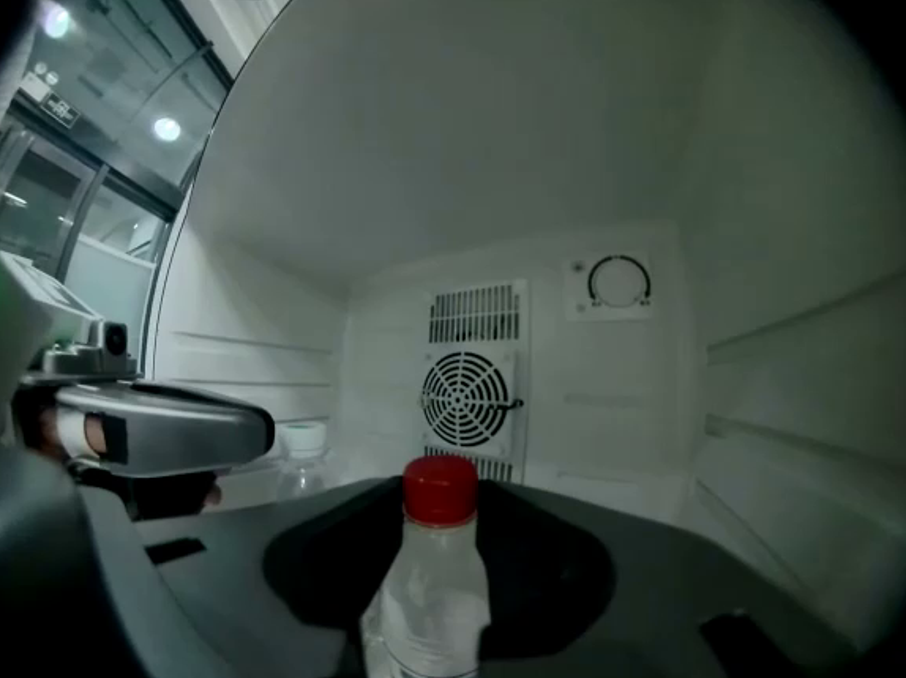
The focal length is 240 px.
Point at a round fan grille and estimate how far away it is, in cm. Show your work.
Pixel: (463, 387)
Endpoints: (464, 352), (464, 447)
Apparent size = 447 - 352 = 95 px
Real size ~ 8.0 cm
Distance = focal length * real size / apparent size = 240 * 8.0 / 95 = 20.2 cm
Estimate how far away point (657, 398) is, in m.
0.126
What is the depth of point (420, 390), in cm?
22.3
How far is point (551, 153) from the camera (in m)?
0.093
